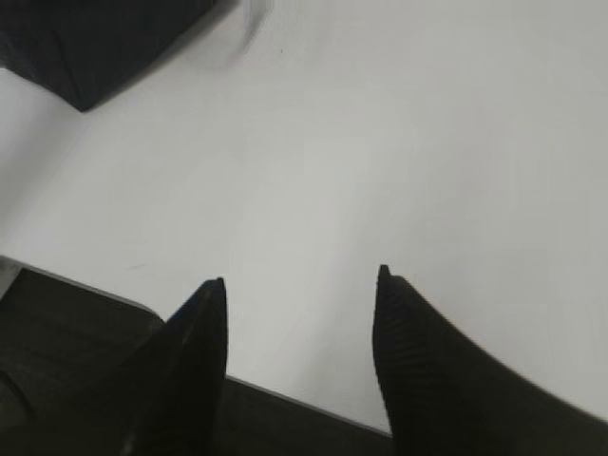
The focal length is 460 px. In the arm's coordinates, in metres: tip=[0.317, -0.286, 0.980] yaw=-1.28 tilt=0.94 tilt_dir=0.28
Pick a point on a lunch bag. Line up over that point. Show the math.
Lunch bag: at (90, 43)
Where the gripper would land: (290, 408)
Offset right in the picture ≈ -0.162 m
Offset up in the picture ≈ 0.269 m
Picture right, in the arm's axes = (cos(yaw), sin(yaw)) = (cos(-1.28), sin(-1.28)) = (0.287, -0.958)
Picture up, in the arm's axes = (-sin(yaw), cos(yaw)) = (0.958, 0.287)
Move = offset right × picture right + offset up × picture up = -0.162 × (0.287, -0.958) + 0.269 × (0.958, 0.287) = (0.211, 0.232) m
New position = tip + move = (0.317, -0.286) + (0.211, 0.232) = (0.528, -0.054) m
Length of the move = √(0.211² + 0.232²) = 0.314 m
Lined up to begin with (within 0.02 m)? 0.314 ≥ 0.02, so no
